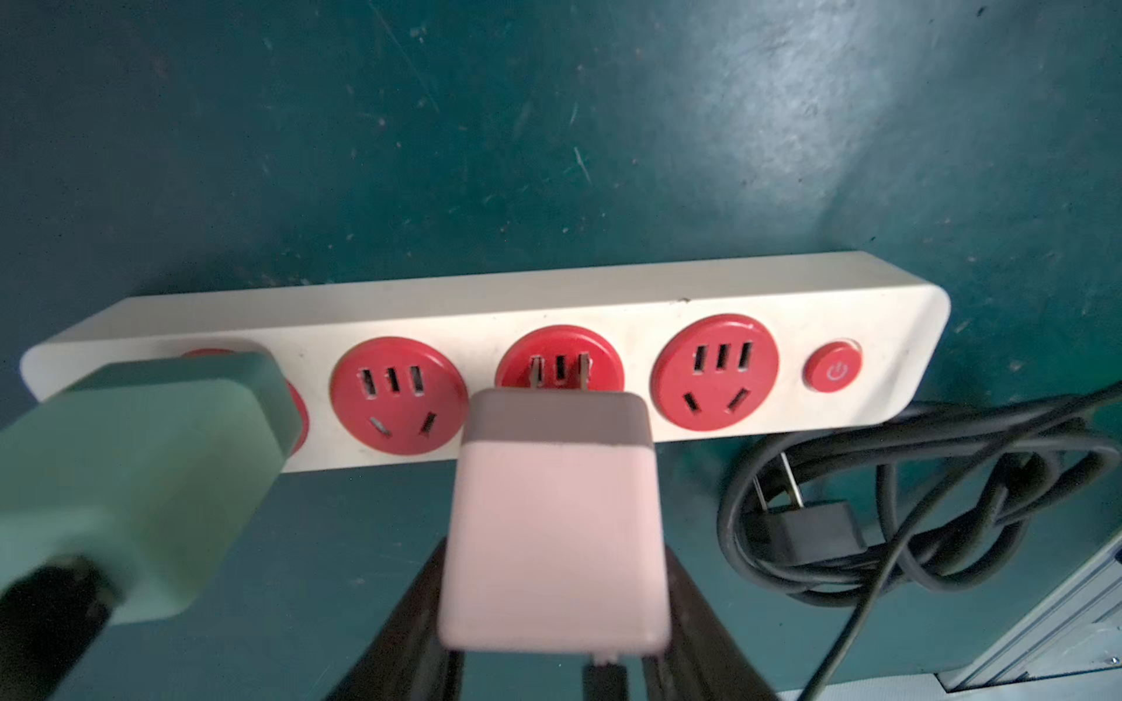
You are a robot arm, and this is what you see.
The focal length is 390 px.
To slide the end socket away from the centre of the photo, which side of it should I push, right or left? right
A robot ignoring depth compares the image sizes of the mint-green plug and the long cream-coloured power strip. Would it underestimate or overestimate the true size of the mint-green plug relative to the long cream-coloured power strip? overestimate
Should a planner that only sees the right half of the picture be able to grasp the end socket? no
Suppose a caption reads 'the mint-green plug appears on the right side of the long cream-coloured power strip'. Is the caption in error? yes
Right or left: which direction should I push the mint-green plug to widen its gap from the photo's centre line? left
Taking the top-left corner as the origin, which would have the minimum y pixel coordinate, the grey cap at [559, 417] or the long cream-coloured power strip? the long cream-coloured power strip
